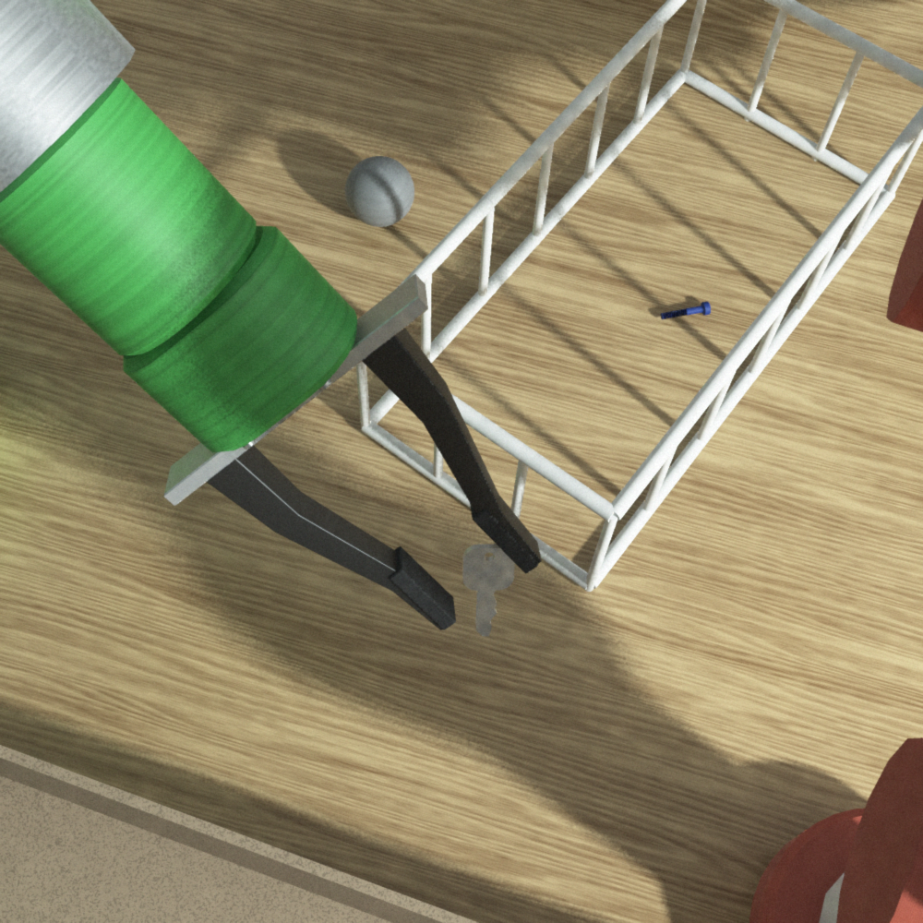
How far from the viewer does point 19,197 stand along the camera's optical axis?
38.2 cm

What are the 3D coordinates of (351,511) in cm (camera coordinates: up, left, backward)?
(-2.6, 5.8, -68.5)

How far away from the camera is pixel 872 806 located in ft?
1.621

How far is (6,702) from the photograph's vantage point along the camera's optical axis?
0.637 meters

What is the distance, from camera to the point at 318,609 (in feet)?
2.170

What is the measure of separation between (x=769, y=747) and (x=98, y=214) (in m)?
0.417

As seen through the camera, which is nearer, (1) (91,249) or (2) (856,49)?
(1) (91,249)

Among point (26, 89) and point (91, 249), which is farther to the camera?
point (91, 249)

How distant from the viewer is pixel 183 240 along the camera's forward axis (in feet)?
1.306

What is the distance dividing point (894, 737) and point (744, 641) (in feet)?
0.278

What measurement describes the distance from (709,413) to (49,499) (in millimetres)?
345

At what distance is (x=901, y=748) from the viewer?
0.483 metres

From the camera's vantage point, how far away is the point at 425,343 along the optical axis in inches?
27.57

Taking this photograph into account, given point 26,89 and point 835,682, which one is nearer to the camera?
point 26,89

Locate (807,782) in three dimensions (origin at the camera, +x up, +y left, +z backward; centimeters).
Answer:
(-15.5, -16.7, -63.1)

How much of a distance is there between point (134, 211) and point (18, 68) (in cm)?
5.1

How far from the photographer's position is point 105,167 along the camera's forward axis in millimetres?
384
